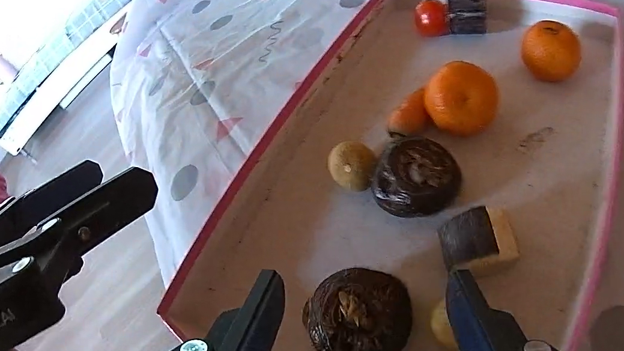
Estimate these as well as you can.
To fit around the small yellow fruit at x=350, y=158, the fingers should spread 2.6 centimeters.
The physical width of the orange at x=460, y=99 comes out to 4.1 centimeters.
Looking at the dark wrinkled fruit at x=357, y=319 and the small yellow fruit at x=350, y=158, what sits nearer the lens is the dark wrinkled fruit.
